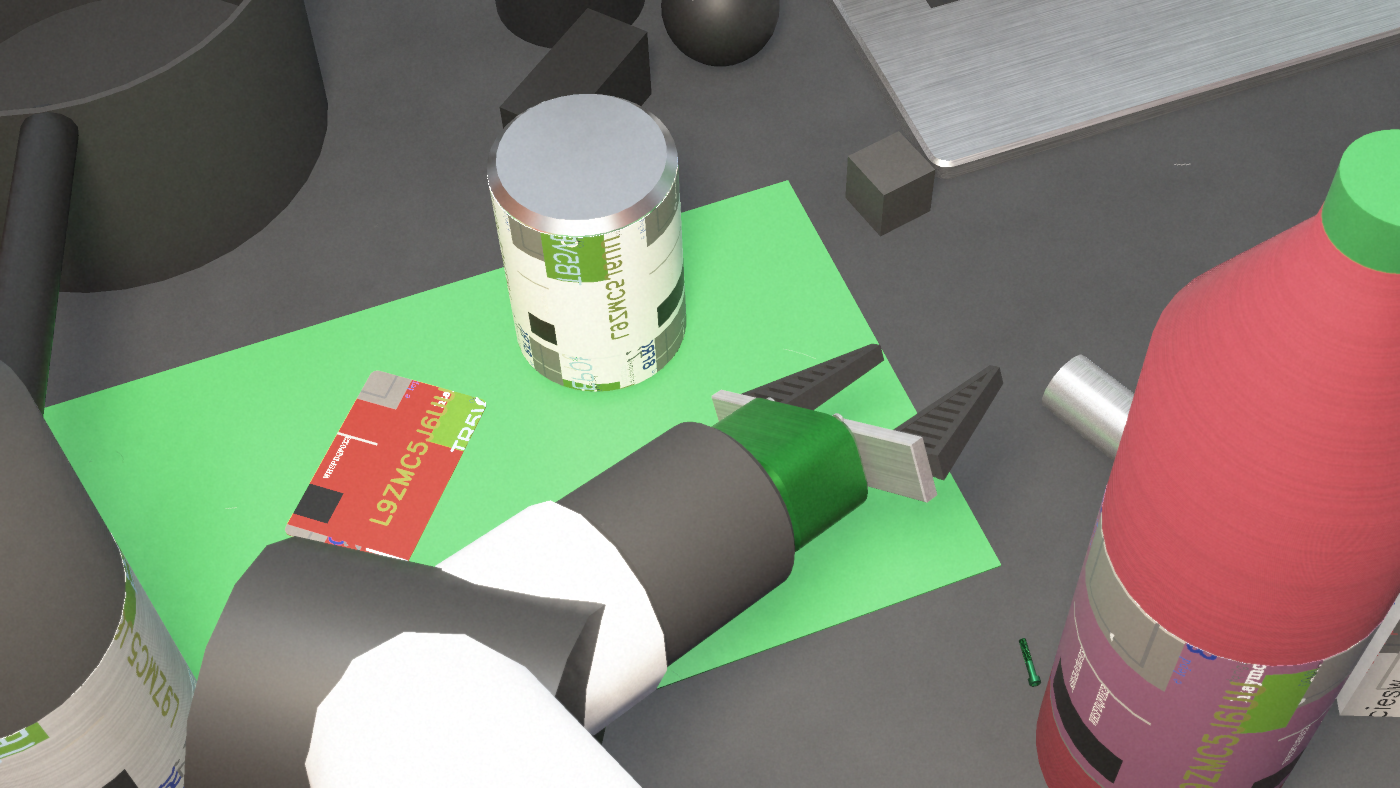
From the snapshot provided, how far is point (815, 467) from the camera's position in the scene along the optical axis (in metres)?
0.572

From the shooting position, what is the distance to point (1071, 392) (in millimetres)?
720

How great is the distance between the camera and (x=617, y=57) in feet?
2.669

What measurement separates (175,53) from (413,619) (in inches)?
18.96

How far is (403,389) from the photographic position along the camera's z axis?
75.6 centimetres

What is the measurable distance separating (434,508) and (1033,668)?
24.6 cm

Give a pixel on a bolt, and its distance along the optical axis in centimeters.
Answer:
(1030,667), 67.1 centimeters

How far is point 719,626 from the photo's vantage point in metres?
0.562

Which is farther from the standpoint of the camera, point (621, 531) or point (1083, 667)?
point (1083, 667)

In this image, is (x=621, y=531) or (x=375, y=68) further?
(x=375, y=68)

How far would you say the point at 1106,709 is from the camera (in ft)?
1.866

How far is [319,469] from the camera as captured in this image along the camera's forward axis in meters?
0.734

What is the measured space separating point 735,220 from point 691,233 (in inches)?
0.84

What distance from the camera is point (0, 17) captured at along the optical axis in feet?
2.868

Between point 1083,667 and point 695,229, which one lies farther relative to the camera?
point 695,229

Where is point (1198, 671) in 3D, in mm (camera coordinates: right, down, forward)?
(145, 81, 516)

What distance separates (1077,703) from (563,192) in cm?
26.5

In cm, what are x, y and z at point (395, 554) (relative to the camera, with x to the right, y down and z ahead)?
(-12.2, 6.4, 70.9)

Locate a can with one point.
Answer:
(591,240)
